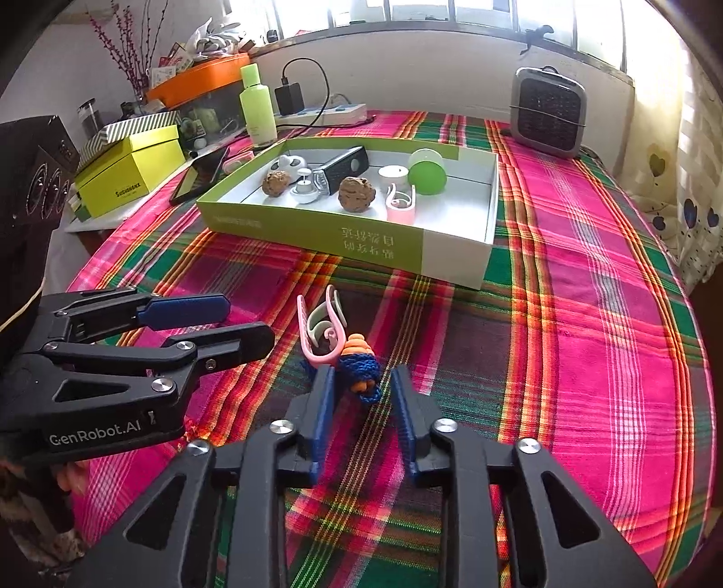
**Which is the more faraway one, the spot at pixel <359, 385> or the spot at pixel <320, 230>?**
The spot at pixel <320, 230>

**Pick the farther one: the spot at pixel <346, 190> or the spot at pixel <277, 407>.**
The spot at pixel <346, 190>

**Give an estimate of the distance between the spot at pixel <346, 190> and the spot at pixel <359, 385>. I need it in inches. Roughly is fine.**
6 inches

**Report the depth value at the spot at pixel <442, 280>. I need it in inches. Roughly is fine.**
6 inches

**Out of the spot at pixel <296, 343> and the spot at pixel <267, 231>, which one is the farther away?**
The spot at pixel <267, 231>

**What distance separates the spot at pixel <442, 280> from the spot at pixel <320, 230> (inches)? Roughly is fine.**
3 inches

**Based on this photo, what's the distance between the spot at pixel <267, 231> and the spot at pixel <296, 343> (inches)? Roughly is fine.**
4 inches

